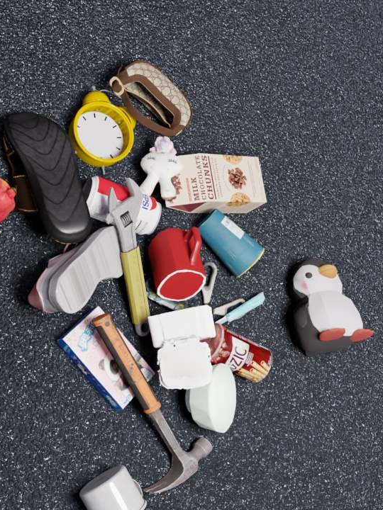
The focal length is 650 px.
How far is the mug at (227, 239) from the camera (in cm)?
123.8
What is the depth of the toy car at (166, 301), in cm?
115.9
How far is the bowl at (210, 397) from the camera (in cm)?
112.2
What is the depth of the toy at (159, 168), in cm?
118.1
